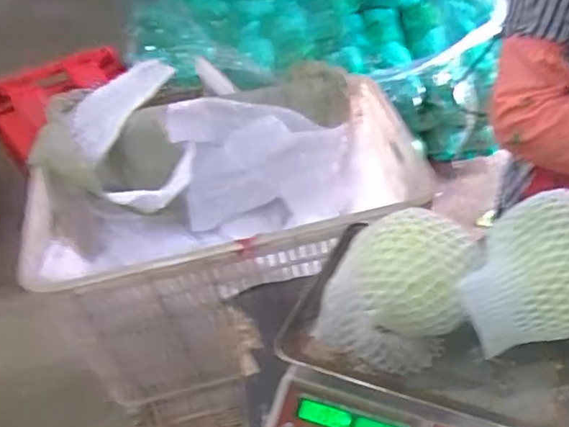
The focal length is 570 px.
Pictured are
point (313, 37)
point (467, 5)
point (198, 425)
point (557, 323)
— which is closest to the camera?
point (557, 323)

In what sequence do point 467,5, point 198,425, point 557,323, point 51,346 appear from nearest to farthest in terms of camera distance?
point 557,323, point 198,425, point 51,346, point 467,5

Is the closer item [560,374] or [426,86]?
[560,374]

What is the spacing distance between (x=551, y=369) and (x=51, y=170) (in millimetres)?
864

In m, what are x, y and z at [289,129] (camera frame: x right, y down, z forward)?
(0.017, -0.157, 1.137)

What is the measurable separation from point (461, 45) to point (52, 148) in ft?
4.621

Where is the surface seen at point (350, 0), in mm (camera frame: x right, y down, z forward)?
(262, -782, 2232)

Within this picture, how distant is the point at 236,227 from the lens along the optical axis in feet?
3.862

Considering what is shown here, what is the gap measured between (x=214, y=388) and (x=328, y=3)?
1.652 meters

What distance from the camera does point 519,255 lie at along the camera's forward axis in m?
0.525

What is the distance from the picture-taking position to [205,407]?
105.5 cm

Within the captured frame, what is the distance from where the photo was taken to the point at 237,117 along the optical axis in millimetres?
1100

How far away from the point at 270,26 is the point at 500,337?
5.706 feet

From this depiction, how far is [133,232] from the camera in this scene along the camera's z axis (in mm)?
1151

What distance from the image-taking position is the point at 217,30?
84.27 inches

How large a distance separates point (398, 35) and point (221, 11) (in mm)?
648

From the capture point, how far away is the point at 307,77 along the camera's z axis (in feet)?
3.839

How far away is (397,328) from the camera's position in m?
0.566

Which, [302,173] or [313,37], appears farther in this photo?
[313,37]

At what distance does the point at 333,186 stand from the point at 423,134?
1081 millimetres

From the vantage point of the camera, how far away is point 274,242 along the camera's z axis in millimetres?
837

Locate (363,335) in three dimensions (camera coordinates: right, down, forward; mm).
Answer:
(84, 130, 591)

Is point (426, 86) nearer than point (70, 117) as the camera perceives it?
No
